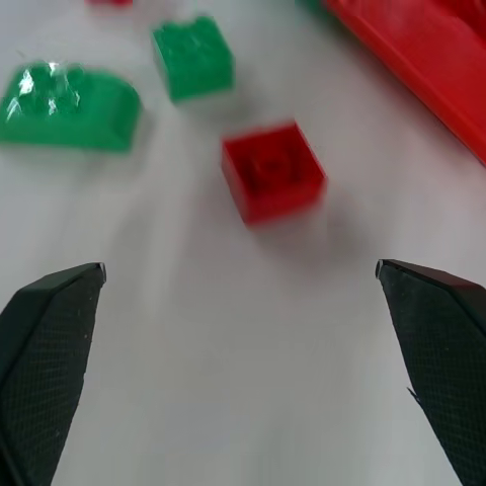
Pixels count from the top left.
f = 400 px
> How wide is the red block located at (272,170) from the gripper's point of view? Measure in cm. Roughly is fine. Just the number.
4
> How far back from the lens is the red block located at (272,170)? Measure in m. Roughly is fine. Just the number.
0.16
